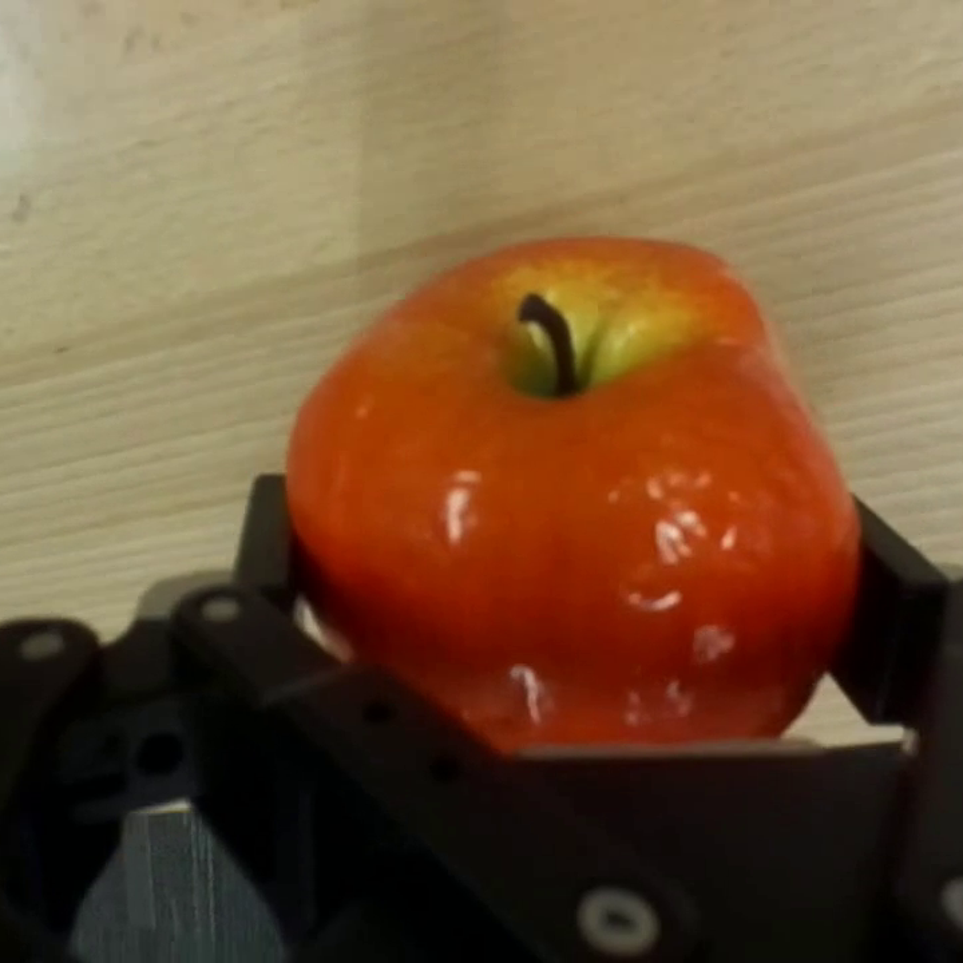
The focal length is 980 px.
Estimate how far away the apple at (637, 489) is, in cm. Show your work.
Actual size ≈ 7.5 cm
Edges: (289, 508), (841, 479)
Size in the image = √((841 − 289)² + (508 − 479)²) = 553 px
Depth = focal length × actual size / size in the image = 980 × 7.5 / 553 = 13.3 cm
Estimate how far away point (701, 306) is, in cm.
13.8
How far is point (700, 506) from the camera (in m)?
0.120
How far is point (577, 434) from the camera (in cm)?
12.6
